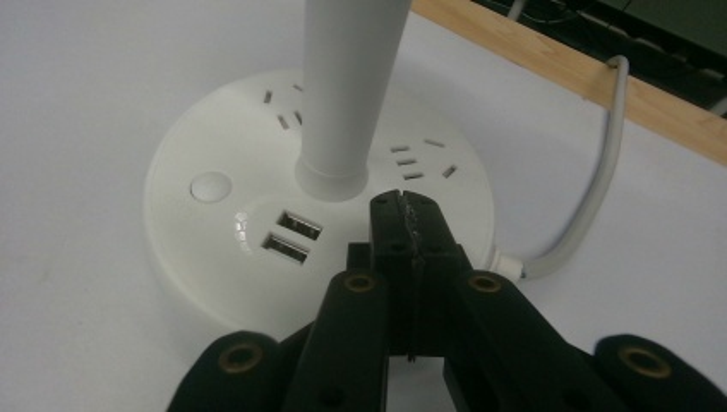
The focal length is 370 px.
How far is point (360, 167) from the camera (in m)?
0.115
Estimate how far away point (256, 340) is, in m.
0.060
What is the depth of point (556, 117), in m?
0.216
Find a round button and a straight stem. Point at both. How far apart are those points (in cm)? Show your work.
Round button: pixel (211, 186), depth ≈ 11.6 cm
Straight stem: pixel (347, 84), depth ≈ 8.7 cm
Offset across the image ≈ 4.9 cm
Depth offset = 11.6 - 8.7 = 2.9 cm
Total distance = √(offset across the image² + depth offset²) = √(4.9² + 2.9²) = 5.7 cm
